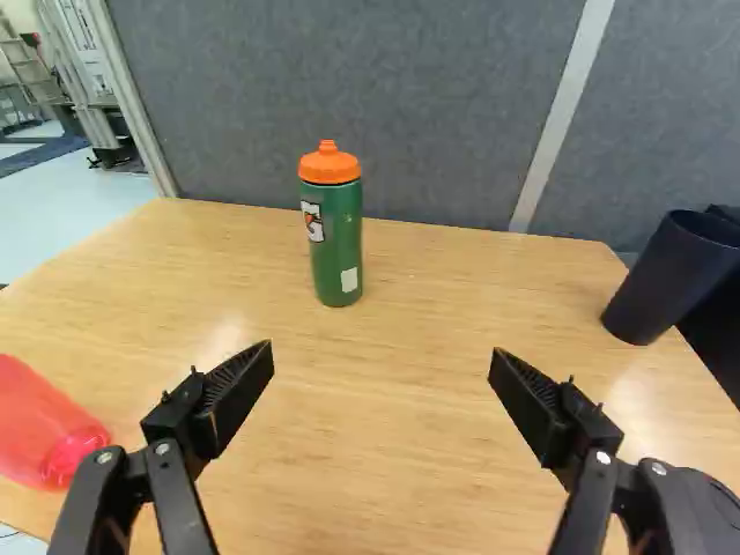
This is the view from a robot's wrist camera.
Prompt: Longest visible extent of the green bottle? Reply in plain English.
Response: Roughly 21.9 cm at its longest.

Prompt: what is distance of the black cup to the camera
Reply in plain English.
Response: Close to 29.5 cm.

Prompt: width of the green bottle? Reply in plain English.
Response: Probably around 6.8 cm.

Prompt: Report the depth value at the green bottle. Reply in plain English.
Response: Somewhere near 29.6 cm.

